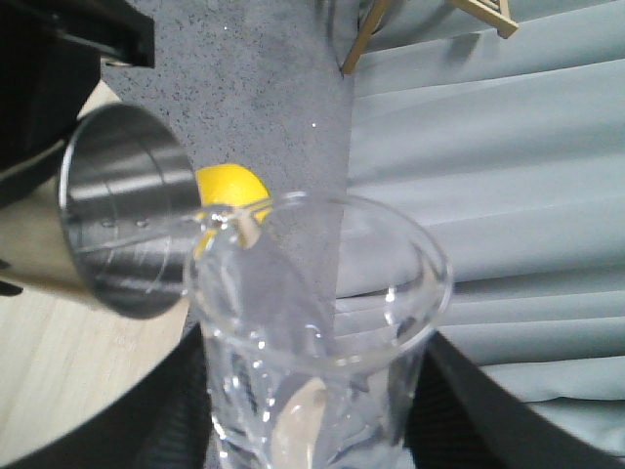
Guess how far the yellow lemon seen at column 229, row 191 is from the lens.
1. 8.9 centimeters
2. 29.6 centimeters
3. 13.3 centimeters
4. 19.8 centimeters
2. 29.6 centimeters
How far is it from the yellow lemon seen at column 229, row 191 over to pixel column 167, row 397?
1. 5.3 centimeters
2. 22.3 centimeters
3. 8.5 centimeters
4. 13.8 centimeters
2. 22.3 centimeters
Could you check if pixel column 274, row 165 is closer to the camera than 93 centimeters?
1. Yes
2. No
1. Yes
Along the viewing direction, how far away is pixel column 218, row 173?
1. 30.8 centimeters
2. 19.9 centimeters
1. 30.8 centimeters
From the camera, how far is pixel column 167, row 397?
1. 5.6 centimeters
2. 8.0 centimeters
2. 8.0 centimeters
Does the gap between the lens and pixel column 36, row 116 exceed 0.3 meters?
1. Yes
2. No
2. No
